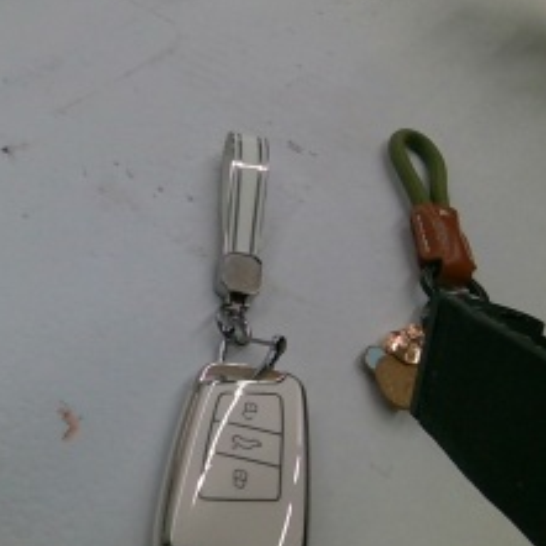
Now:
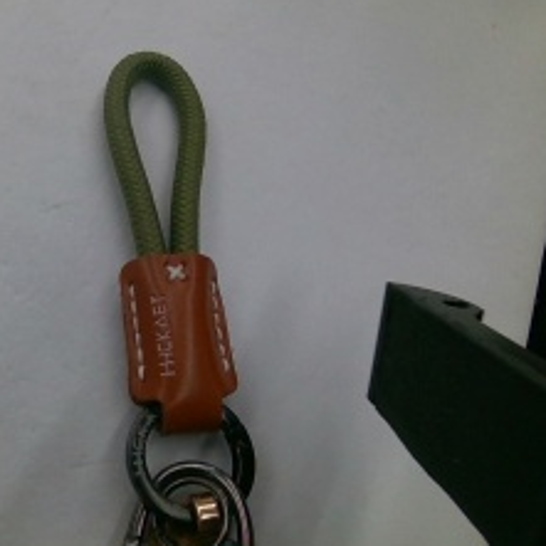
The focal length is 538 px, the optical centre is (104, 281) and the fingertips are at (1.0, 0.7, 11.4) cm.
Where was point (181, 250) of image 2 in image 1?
[441, 206]
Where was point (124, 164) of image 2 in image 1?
[404, 173]
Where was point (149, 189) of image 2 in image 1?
[418, 184]
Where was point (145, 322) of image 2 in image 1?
[428, 229]
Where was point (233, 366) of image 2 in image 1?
[473, 260]
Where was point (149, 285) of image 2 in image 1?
[429, 216]
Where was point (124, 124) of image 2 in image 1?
[404, 159]
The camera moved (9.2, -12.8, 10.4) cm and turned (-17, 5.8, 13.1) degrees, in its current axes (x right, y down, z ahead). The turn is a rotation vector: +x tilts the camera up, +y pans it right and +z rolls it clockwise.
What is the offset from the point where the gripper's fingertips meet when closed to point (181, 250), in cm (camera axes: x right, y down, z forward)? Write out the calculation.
In image 1: (441, 206)
Lens distortion: small
Without the rotation = (441, 206) rotated by (17, -5.8, -13.1) degrees = (356, -34)
Shift in y = -34 - 250 = -284 px
Pixels from centre = -34 - 281 = -315 px
Depth = (focal length * move down - pixels from centre * move ahead) / shift = (538 * (-12.8) - (-315) * 10.4) / (-284) = (-6886.4 - (-3276)) / (-284) = -3610.4 / (-284) = 12.7 cm
Right of the camera = (x - centre x) * depth / focal length = (181 - 104) * 12.7 / 538 = 1.8 cm
Down from the camera = (y - centre y) * depth / focal length = (250 - 281) * 12.7 / 538 = -0.7 cm
Offset = (right, down, depth) - fingertips = (1.8, -0.7, 12.7) - (1.0, 0.7, 11.4) = (0.8, -1.4, 1.3) cm
Between the fingers? no
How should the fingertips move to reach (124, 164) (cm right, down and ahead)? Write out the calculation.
In image 1: (404, 173)
Lens distortion: small
Without the rotation = (404, 173) rotated by (17, -5.8, -13.1) degrees = (317, -65)
Shift in y = -65 - 164 = -229 px
Pixels from centre = -65 - 281 = -346 px
Depth = (focal length * move down - pixels from centre * move ahead) / shift = (538 * (-12.8) - (-346) * 10.4) / (-229) = (-6886.4 - (-3598.4)) / (-229) = -3288 / (-229) = 14.4 cm
Right of the camera = (x - centre x) * depth / focal length = (124 - 104) * 14.4 / 538 = 0.5 cm
Down from the camera = (y - centre y) * depth / focal length = (164 - 281) * 14.4 / 538 = -3.1 cm
Offset = (right, down, depth) - fingertips = (0.5, -3.1, 14.4) - (1.0, 0.7, 11.4) = (-0.5, -3.8, 3.0) cm
Between the fingers? no
